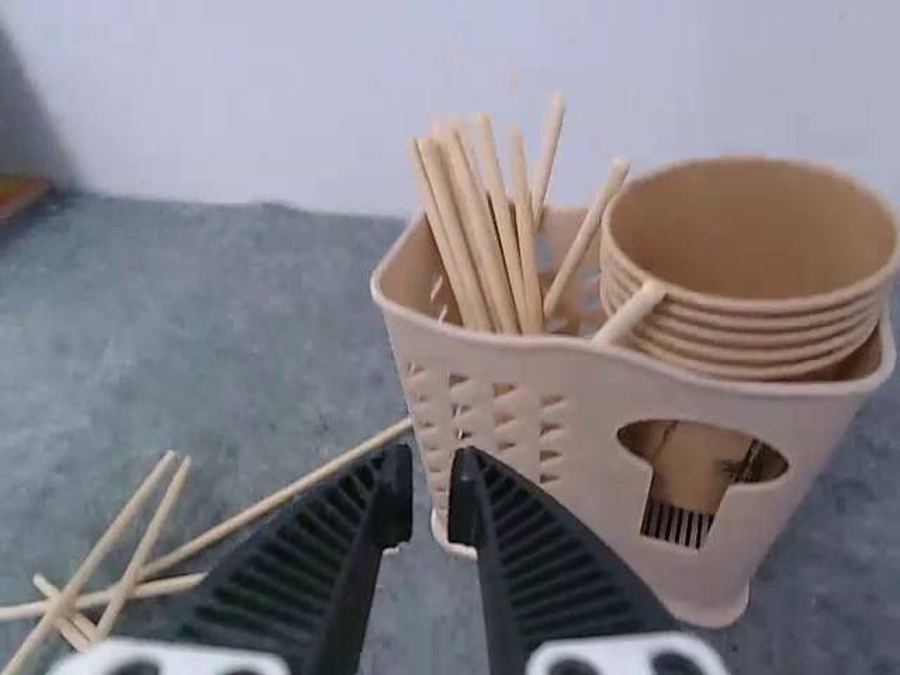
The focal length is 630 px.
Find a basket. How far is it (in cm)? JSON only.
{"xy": [563, 408], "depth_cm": 20.4}
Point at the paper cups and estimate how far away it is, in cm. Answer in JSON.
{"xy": [753, 239], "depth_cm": 20.7}
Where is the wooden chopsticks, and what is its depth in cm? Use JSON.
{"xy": [471, 239], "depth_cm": 24.0}
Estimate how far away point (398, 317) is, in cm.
20.2
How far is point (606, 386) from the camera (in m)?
0.188
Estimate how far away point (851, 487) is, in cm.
31.5
